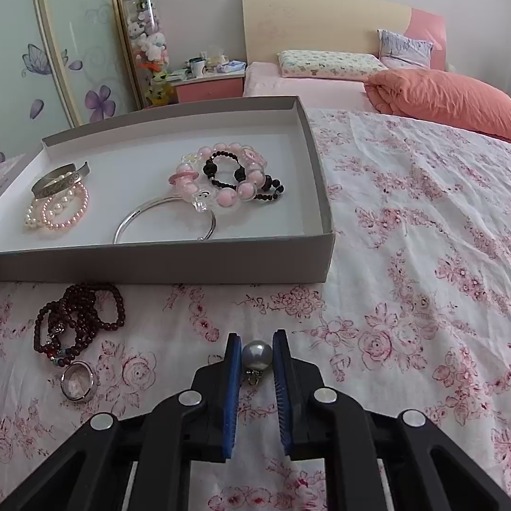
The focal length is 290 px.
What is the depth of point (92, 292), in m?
0.151
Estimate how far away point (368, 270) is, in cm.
15.3
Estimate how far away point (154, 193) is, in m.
0.211
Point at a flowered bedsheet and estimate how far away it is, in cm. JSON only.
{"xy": [445, 246], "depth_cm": 16.0}
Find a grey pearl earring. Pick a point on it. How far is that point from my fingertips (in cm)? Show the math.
Where the fingertips would meet: at (258, 348), depth: about 12.9 cm
Grey pearl earring: at (257, 355), depth: about 12.1 cm
Forward = object depth - fingertip depth = 12.1 - 12.9 = -0.8 cm
Right of the fingertips: about -0.1 cm
Down from the fingertips: about 0.1 cm
Total distance = sqrt(forward^2 + right^2 + down^2) = sqrt((-0.8)^2 + (-0.1)^2 + 0.1^2) = 0.8 cm
